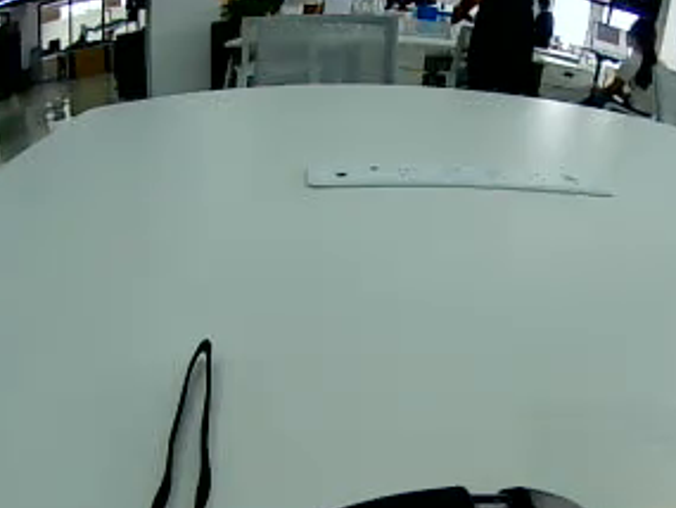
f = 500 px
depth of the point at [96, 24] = 5072 millimetres
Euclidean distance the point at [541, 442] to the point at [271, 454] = 107 millimetres
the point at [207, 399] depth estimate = 196 millimetres
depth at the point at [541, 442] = 175 millimetres
